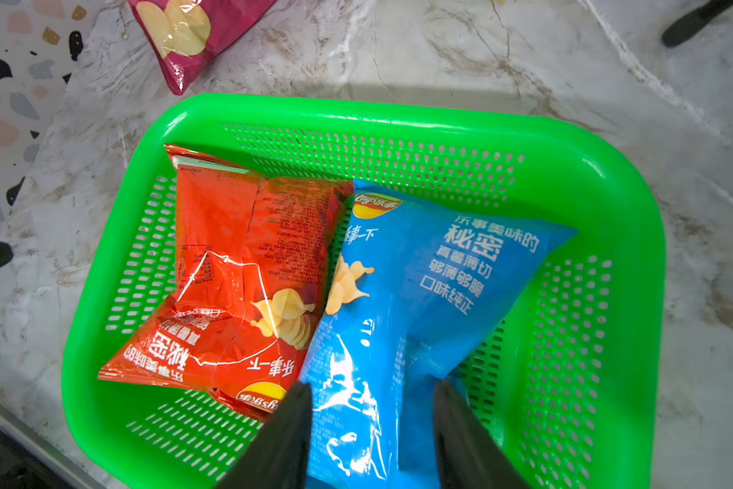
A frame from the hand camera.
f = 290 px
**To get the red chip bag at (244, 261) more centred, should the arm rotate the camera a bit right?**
no

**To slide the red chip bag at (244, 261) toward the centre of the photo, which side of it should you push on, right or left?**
left

